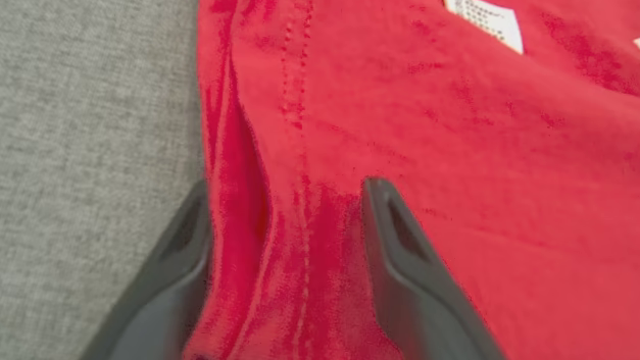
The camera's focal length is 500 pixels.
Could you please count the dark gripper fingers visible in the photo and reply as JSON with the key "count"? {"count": 2}
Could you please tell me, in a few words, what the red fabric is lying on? A grey textured surface
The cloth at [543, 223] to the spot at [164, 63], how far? 9.9 cm
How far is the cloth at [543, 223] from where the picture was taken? 12.5 cm
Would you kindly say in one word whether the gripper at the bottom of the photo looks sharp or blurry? Blurry
